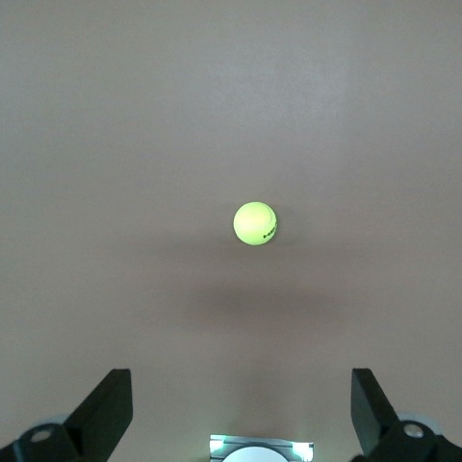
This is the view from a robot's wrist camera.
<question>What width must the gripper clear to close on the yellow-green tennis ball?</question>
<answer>approximately 6.3 cm</answer>
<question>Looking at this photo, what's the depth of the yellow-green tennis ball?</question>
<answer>approximately 54.7 cm</answer>
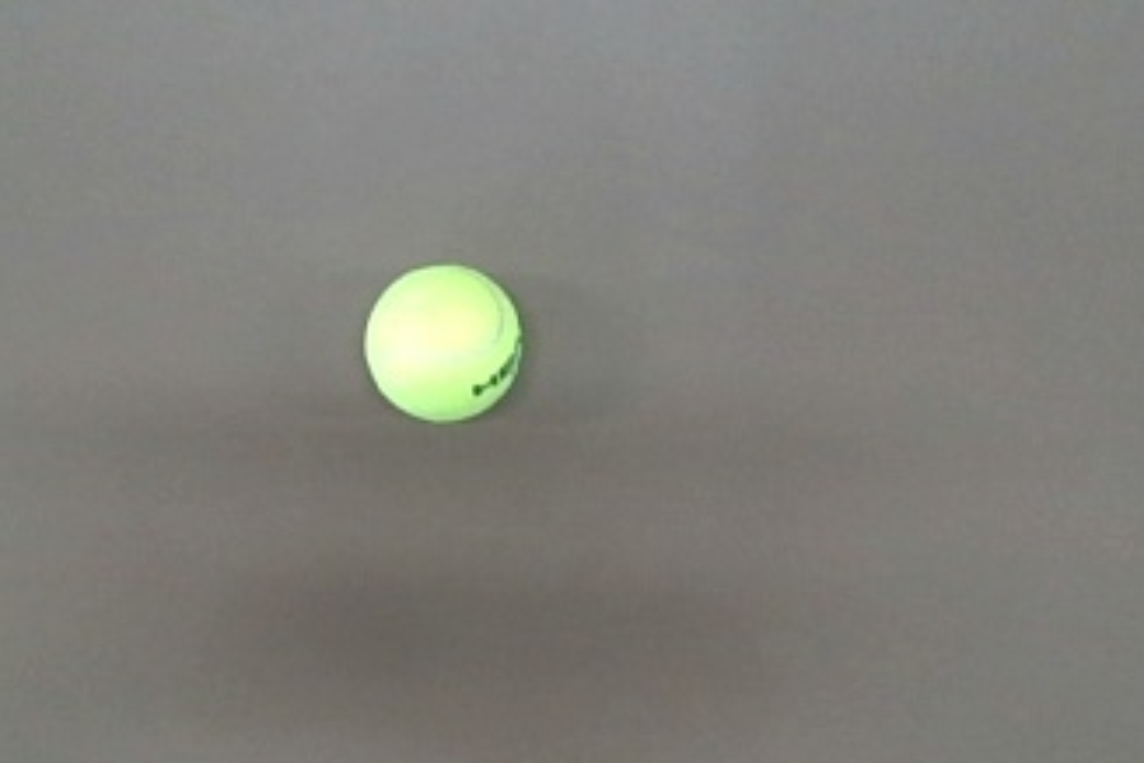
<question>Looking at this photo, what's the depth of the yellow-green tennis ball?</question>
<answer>approximately 54.8 cm</answer>
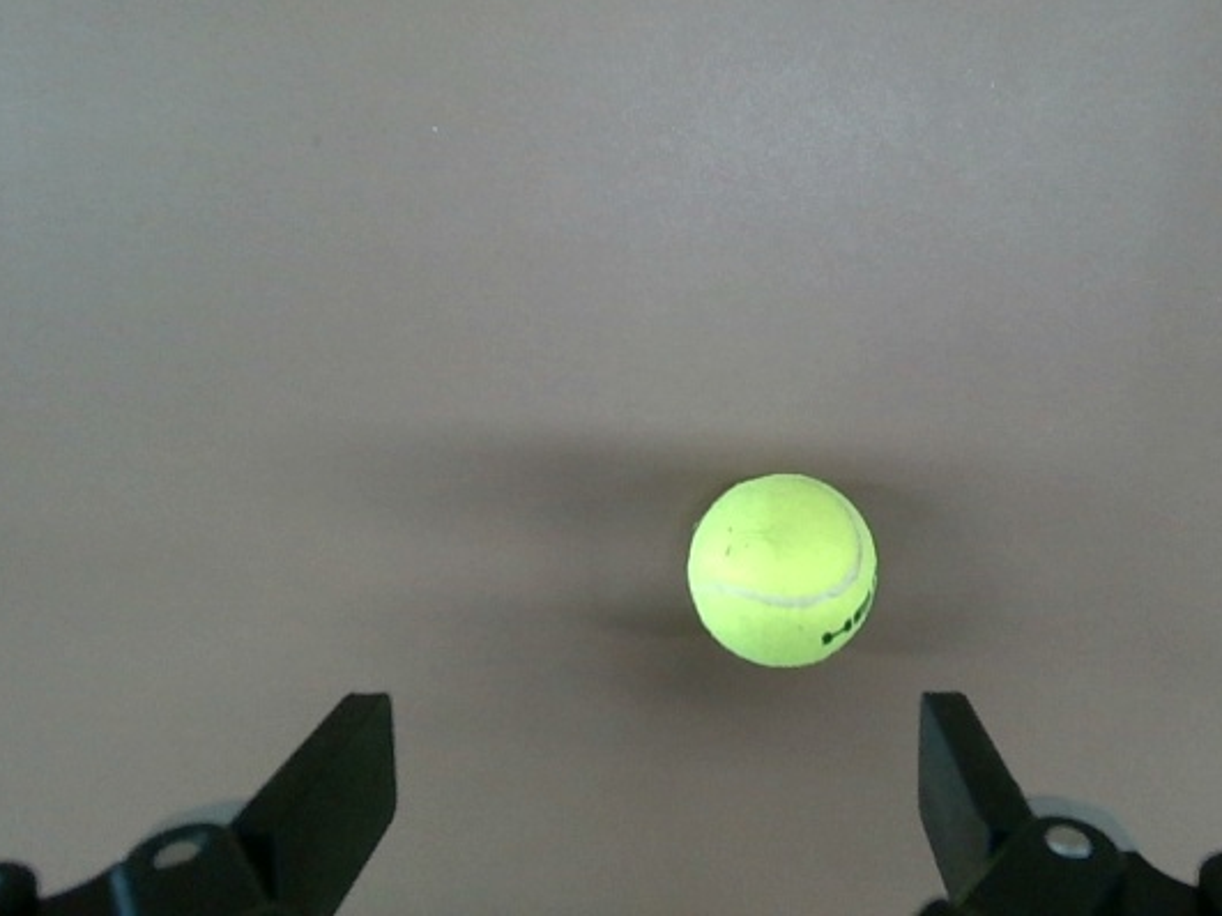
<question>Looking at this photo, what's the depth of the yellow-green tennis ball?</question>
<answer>approximately 28.7 cm</answer>
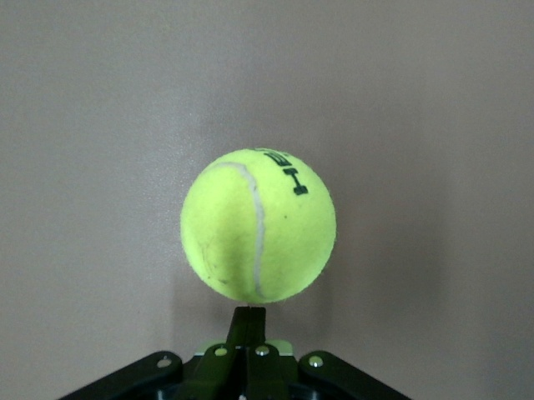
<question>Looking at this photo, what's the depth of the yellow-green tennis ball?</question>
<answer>approximately 11.4 cm</answer>
